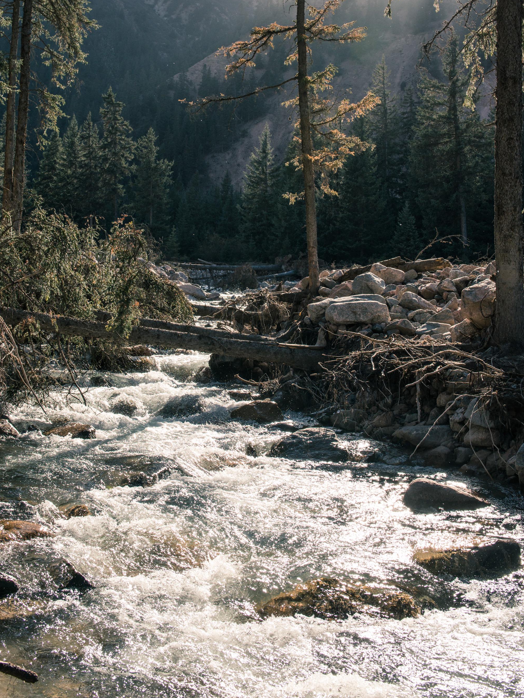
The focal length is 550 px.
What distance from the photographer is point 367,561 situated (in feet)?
15.7

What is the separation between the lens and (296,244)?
41885mm

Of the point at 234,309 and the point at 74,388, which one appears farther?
the point at 234,309

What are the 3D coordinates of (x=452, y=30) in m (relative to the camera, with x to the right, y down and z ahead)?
(2.93, -4.90, 8.25)

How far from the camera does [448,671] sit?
138 inches

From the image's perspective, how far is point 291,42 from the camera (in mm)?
13576

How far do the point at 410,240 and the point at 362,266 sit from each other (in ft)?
67.8

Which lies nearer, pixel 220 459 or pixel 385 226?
pixel 220 459

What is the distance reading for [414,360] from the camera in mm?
7460

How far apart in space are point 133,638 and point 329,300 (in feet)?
25.2

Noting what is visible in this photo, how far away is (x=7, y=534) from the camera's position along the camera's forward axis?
494cm

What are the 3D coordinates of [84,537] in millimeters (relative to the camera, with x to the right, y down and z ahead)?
(-1626, 1713, 5122)

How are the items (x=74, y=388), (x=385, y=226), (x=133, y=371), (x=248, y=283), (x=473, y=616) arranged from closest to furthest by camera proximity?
(x=473, y=616)
(x=74, y=388)
(x=133, y=371)
(x=248, y=283)
(x=385, y=226)

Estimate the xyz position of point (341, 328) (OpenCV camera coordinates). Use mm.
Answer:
(1414, -383, 9893)

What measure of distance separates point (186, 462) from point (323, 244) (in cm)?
3331

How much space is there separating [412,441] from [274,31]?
10.3 m

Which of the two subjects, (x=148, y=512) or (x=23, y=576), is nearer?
(x=23, y=576)

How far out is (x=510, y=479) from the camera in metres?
6.31

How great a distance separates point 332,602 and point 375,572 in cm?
58

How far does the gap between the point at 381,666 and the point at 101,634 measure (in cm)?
182

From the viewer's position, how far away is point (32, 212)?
7046mm

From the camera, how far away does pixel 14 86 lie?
13.4 meters

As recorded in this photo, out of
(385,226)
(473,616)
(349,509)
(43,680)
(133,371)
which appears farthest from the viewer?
(385,226)
